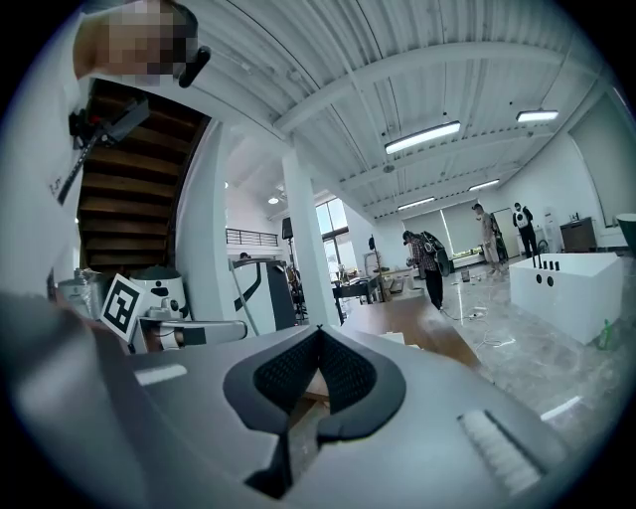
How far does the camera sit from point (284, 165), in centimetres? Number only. 174.1
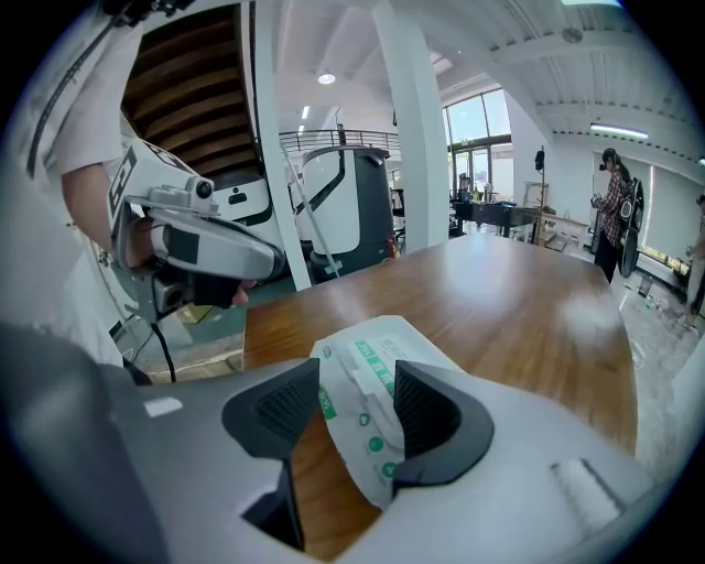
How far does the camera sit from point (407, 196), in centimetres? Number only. 104.8
